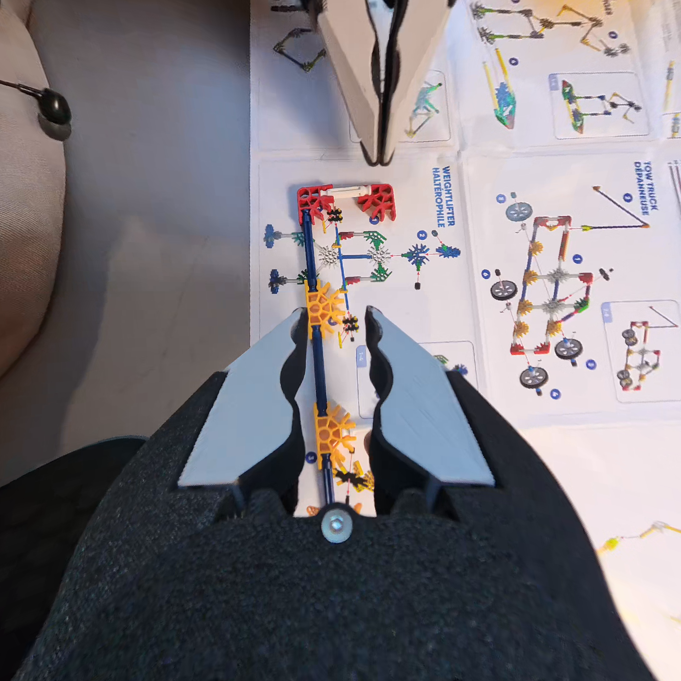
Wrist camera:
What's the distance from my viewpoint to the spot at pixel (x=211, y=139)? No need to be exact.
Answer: About 19 centimeters
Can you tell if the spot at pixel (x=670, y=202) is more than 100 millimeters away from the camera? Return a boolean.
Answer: True
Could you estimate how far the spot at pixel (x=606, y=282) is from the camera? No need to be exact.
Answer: About 19 centimeters
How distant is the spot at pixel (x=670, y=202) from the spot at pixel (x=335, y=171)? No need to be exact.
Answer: About 23 centimeters
